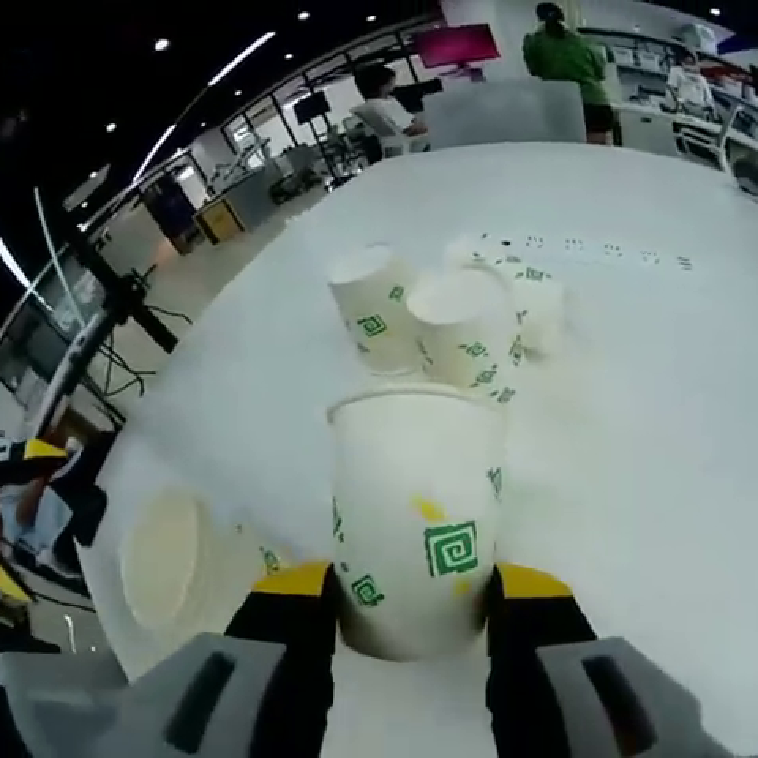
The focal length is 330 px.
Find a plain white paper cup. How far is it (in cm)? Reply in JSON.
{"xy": [463, 311], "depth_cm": 14.9}
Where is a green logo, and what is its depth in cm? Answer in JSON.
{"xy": [449, 544], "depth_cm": 8.3}
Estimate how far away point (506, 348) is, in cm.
16.3
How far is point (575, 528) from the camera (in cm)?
15.2
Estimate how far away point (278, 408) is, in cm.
27.5
